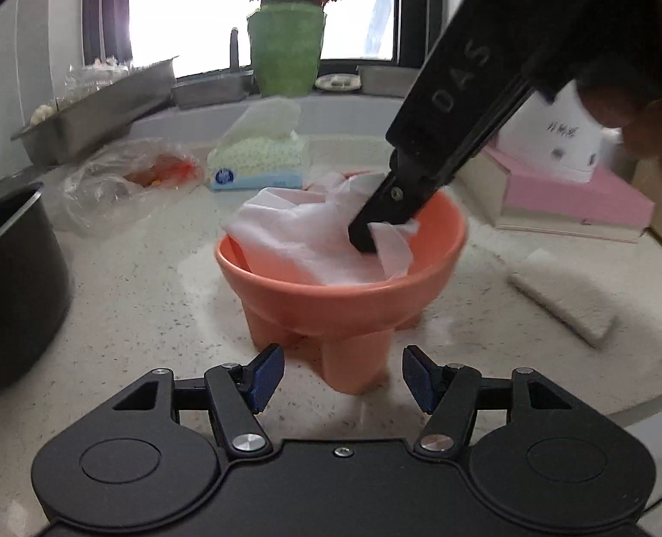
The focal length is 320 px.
Query: Which is closest to the camera between the spot at pixel column 382, row 352 and the tissue pack? Answer in a sentence.
Result: Checking the spot at pixel column 382, row 352 against the tissue pack, the one with less depth is the spot at pixel column 382, row 352.
Query: Give the depth of the spot at pixel column 559, row 301 relative to the camera. Answer in a sentence.
Result: From where the picture was taken, the spot at pixel column 559, row 301 is about 0.220 metres away.
Query: Which is at less depth: the spot at pixel column 123, row 182 or the spot at pixel column 304, row 404? Answer in a sentence.
Result: Between the spot at pixel column 123, row 182 and the spot at pixel column 304, row 404, the one closer to the camera is the spot at pixel column 304, row 404.
Query: Point to a white tissue.
Result: column 310, row 239
Query: Give a pixel on the pale sponge, and its distance along the optical axis in meters.
Result: column 563, row 303, 0.217 metres
